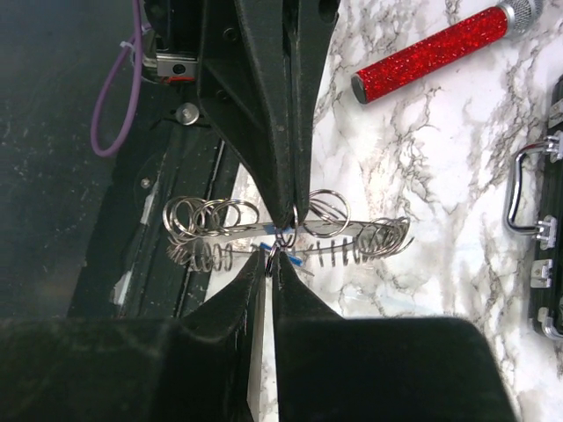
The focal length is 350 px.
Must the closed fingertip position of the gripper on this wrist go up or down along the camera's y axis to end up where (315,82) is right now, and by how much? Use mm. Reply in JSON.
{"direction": "up", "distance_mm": 69}

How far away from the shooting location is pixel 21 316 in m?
0.40

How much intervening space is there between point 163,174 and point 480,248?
1.237 ft

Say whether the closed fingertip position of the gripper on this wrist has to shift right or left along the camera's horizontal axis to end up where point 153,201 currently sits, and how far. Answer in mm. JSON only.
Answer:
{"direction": "left", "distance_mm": 151}

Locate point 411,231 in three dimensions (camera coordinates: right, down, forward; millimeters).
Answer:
(143, 21, 386)

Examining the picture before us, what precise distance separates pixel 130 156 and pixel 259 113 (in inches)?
13.53

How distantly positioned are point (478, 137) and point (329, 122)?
0.18 m

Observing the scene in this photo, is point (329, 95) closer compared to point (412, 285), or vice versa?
point (412, 285)

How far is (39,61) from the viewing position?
0.47 meters

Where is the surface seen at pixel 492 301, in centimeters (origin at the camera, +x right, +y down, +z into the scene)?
(22.2, 9.4, 36.4)

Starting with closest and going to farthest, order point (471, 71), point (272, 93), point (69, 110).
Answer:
point (272, 93) < point (471, 71) < point (69, 110)

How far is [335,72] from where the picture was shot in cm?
43.7

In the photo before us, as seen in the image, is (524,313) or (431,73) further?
(431,73)

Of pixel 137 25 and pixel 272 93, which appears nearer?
pixel 272 93

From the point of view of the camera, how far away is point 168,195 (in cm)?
41.7

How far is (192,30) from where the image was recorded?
6.17 inches

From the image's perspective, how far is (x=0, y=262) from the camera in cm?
41.5

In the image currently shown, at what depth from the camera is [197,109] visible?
43.2 centimetres

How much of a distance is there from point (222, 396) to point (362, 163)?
0.37 metres

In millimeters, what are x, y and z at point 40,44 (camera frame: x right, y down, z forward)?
(-343, -237, 480)

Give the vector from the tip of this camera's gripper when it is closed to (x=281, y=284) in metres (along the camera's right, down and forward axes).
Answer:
(0.005, 0.002, -0.046)

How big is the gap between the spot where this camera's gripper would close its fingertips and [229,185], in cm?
28.0

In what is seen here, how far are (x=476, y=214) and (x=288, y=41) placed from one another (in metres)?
0.34

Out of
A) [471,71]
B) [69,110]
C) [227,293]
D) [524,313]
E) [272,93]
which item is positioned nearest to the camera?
[227,293]

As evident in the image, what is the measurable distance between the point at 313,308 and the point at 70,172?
0.45m

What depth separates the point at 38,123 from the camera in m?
0.45

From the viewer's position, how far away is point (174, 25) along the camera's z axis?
0.492 feet
